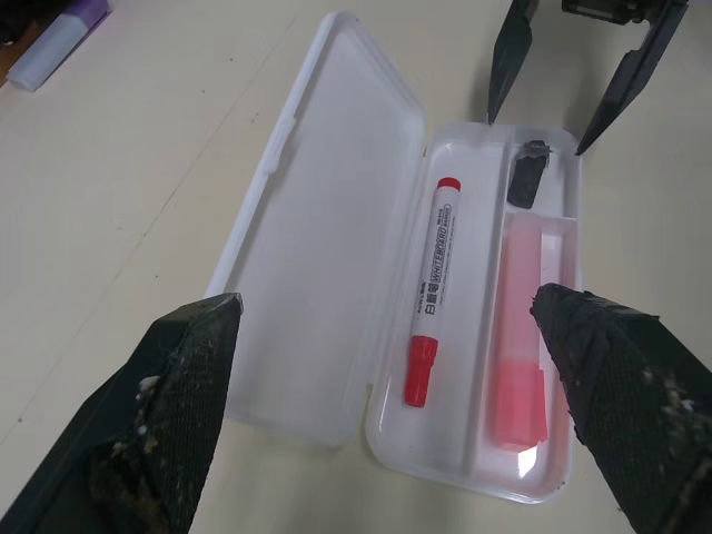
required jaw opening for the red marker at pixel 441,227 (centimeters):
1.3
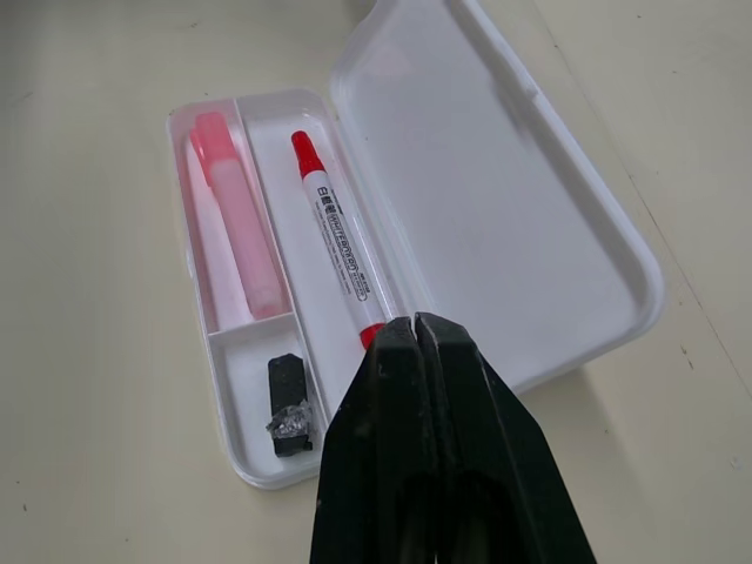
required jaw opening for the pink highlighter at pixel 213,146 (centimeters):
1.7
